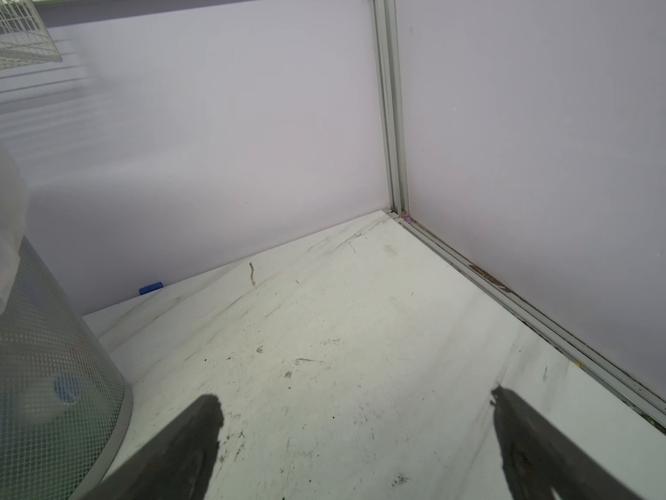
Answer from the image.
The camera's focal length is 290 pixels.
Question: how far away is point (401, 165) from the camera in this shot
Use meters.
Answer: approx. 0.575 meters

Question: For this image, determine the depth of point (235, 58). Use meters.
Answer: approx. 0.440 meters

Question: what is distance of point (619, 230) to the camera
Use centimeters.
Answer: approx. 24.9 centimeters

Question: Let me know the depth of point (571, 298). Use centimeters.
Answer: approx. 31.9 centimeters

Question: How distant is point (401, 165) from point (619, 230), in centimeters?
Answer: approx. 37.9 centimeters

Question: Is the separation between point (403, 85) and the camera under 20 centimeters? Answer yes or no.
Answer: no

